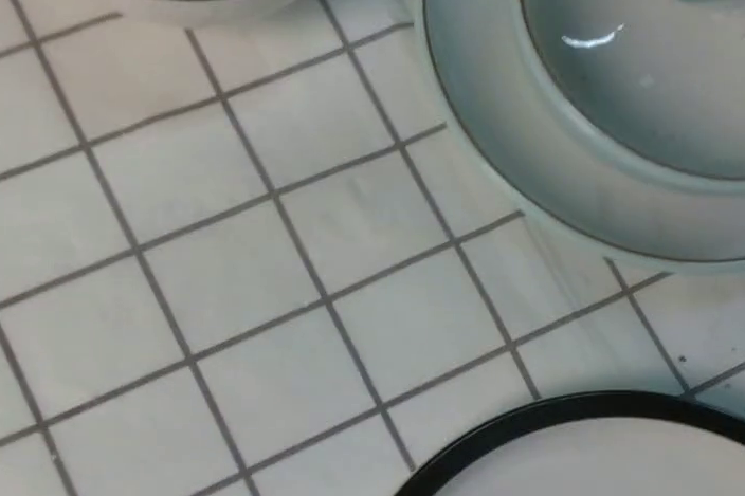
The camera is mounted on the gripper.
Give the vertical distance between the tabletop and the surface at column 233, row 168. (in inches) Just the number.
0.0
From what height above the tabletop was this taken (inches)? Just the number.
11.8
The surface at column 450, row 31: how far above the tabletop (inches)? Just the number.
0.6
